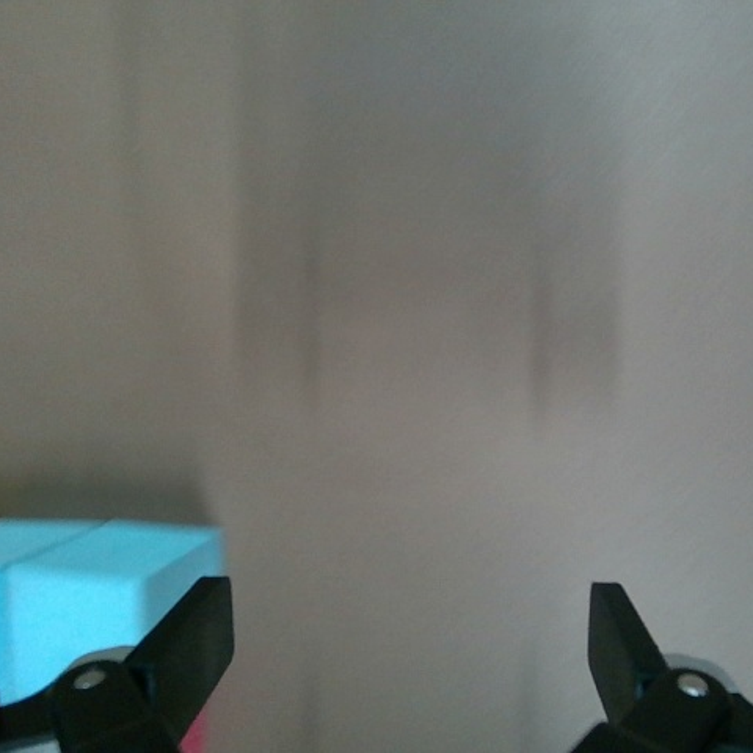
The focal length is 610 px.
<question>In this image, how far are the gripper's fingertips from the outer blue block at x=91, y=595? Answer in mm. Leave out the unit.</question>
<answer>137</answer>
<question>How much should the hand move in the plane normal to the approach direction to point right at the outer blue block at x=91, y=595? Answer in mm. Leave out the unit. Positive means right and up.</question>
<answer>[-122, -21]</answer>
